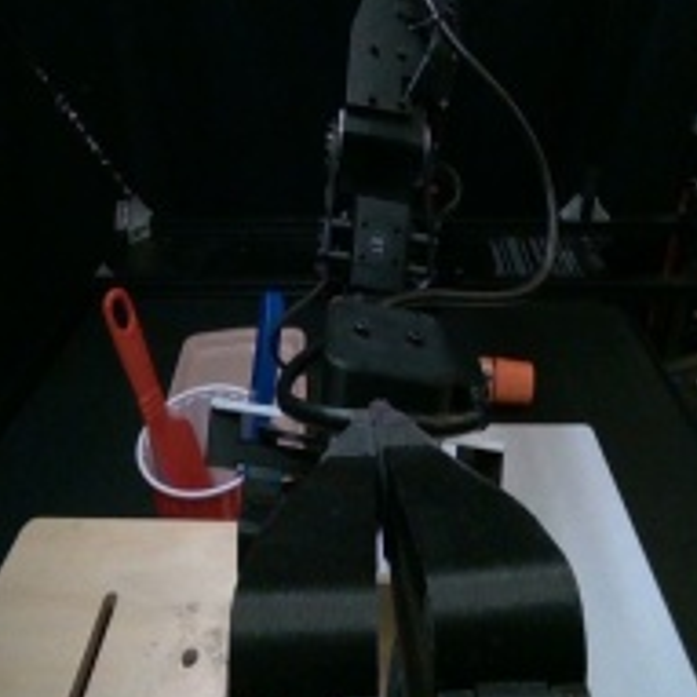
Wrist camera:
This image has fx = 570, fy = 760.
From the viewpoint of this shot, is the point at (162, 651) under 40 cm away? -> yes
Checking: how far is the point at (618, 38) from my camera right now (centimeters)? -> It's 78.3 cm away.
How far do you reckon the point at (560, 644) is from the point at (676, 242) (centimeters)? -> About 85.5 cm apart.
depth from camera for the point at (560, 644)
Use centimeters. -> The depth is 7.1 cm.
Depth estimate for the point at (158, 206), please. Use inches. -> That's 37.1 in.
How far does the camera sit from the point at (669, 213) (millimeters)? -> 839 mm or so.
